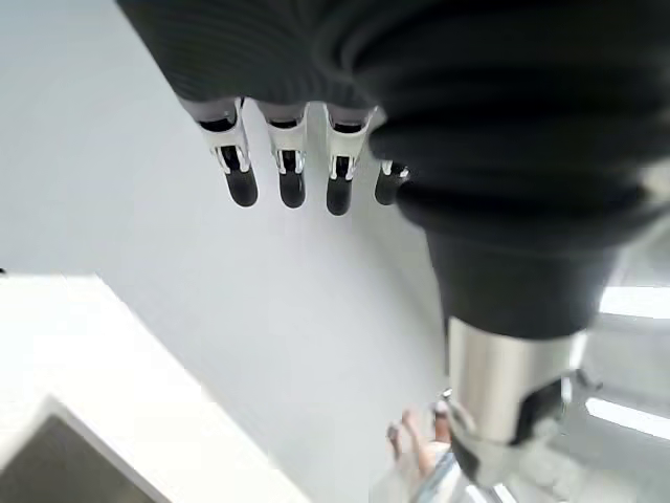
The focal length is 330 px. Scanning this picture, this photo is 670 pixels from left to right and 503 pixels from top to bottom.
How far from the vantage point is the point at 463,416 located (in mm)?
90

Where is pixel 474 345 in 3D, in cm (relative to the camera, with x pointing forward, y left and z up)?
(7.6, -3.1, -1.7)

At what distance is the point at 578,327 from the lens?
69 millimetres

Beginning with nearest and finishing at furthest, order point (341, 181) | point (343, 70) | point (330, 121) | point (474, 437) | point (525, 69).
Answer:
point (525, 69), point (343, 70), point (474, 437), point (330, 121), point (341, 181)

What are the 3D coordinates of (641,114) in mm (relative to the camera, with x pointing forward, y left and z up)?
(46, -42, 22)

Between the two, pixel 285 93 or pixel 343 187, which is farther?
pixel 343 187

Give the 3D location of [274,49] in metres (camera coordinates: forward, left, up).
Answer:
(0.066, 0.014, 0.045)

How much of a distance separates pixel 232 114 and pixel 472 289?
10.5cm

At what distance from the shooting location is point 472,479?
0.104 meters

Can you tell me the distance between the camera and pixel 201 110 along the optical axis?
105 millimetres

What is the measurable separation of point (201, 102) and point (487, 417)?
4.41 inches

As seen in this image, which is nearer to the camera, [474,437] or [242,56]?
[242,56]

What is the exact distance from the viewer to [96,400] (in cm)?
42.7

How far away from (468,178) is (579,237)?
21mm

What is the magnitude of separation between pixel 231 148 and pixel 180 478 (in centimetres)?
55.2

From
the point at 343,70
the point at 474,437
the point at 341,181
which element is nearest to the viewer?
the point at 343,70

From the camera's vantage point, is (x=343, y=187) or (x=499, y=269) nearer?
(x=499, y=269)

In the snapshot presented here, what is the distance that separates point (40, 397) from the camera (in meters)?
0.334

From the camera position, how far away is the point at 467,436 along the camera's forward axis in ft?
0.304

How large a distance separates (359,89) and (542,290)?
0.055 meters

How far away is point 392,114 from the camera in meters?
0.065

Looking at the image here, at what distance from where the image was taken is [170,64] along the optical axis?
0.074m
